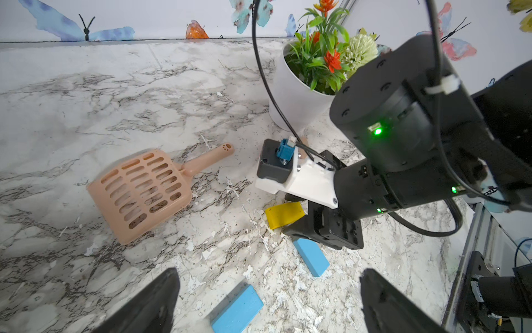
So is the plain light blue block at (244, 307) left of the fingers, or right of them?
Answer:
Hmm, left.
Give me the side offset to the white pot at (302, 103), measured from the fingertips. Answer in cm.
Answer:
5.8 centimetres to the right, approximately.
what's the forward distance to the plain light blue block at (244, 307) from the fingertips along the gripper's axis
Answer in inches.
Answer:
2.7 inches forward.
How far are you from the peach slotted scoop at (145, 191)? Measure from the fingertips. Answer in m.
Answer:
The fingertips are 0.207 metres from the peach slotted scoop at (145, 191).
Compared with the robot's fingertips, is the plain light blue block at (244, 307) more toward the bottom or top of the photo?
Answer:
The plain light blue block at (244, 307) is nearer the bottom of the photo than the robot's fingertips.
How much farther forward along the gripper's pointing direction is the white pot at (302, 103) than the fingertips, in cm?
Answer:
Estimated 27.3 centimetres.
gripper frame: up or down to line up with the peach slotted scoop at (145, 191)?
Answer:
For pointing at the peach slotted scoop at (145, 191), the required vertical shift in the tool frame is down.
